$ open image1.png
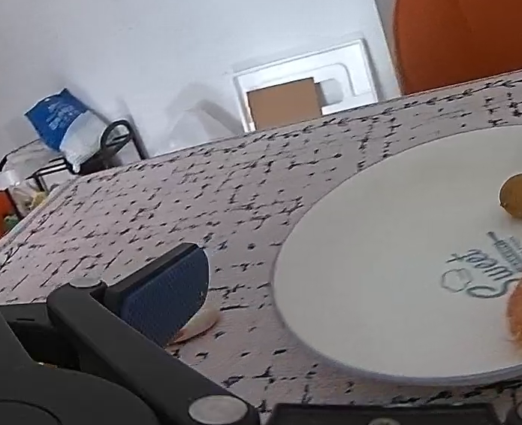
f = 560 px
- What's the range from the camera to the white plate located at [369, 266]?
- It's roughly 30.9 centimeters from the lens.
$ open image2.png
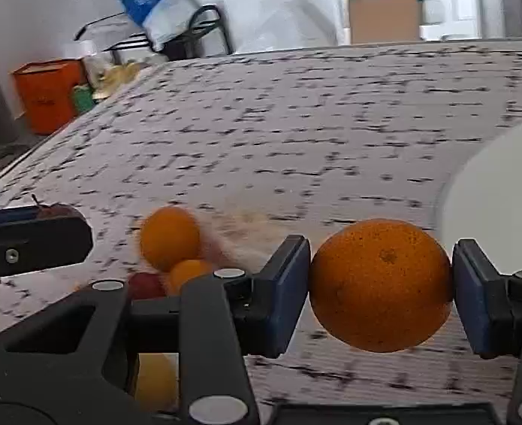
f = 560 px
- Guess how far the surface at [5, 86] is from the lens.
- Roughly 262.8 centimeters.
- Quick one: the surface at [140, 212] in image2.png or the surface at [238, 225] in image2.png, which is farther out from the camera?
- The more distant is the surface at [140, 212] in image2.png.
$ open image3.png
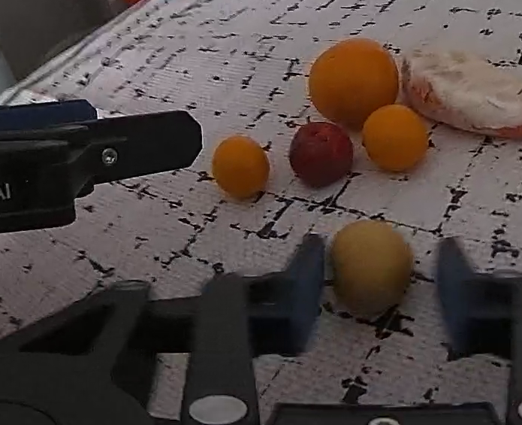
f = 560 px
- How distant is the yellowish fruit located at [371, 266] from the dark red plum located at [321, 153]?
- They're about 7.0 centimeters apart.
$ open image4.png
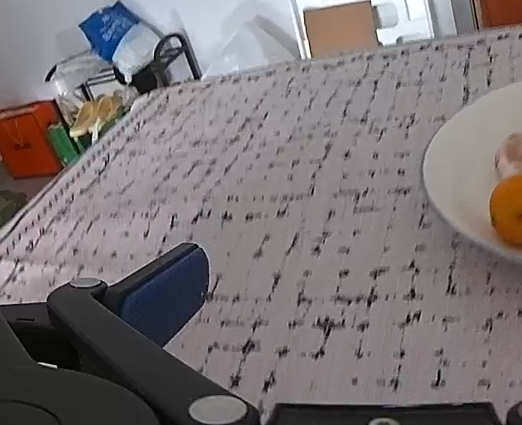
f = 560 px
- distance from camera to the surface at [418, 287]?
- 30.2 centimeters.
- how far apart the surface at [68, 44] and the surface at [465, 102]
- It's about 222.3 centimeters.
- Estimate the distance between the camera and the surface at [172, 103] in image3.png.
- Around 30.1 centimeters.
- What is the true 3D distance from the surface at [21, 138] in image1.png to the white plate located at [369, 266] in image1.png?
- Approximately 232.3 centimeters.
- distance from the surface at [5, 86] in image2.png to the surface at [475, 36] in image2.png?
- Somewhere around 225.4 centimeters.
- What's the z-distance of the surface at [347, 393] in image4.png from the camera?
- 26.4 centimeters or so.
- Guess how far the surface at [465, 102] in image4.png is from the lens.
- 44.0 centimeters from the camera.
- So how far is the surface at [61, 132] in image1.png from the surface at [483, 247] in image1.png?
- approx 191.4 centimeters
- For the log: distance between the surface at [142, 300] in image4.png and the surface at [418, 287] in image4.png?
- approx 22.3 centimeters
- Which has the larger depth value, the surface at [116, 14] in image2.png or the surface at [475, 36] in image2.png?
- The surface at [116, 14] in image2.png is further.
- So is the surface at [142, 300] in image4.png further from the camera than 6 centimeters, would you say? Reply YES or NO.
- YES
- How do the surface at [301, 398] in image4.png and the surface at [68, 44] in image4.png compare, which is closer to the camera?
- It looks like the surface at [301, 398] in image4.png is nearer.
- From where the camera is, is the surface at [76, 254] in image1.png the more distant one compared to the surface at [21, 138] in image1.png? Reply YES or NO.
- NO
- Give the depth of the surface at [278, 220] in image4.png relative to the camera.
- That's 40.4 centimeters.
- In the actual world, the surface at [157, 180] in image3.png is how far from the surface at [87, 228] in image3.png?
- About 4.0 centimeters apart.
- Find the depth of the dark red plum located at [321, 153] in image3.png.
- It's about 20.7 centimeters away.
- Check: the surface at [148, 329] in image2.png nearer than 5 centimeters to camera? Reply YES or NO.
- NO
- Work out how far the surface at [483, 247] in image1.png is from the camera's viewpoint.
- Somewhere near 29.1 centimeters.
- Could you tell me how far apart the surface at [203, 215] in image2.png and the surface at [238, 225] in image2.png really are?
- The distance is about 4.2 centimeters.
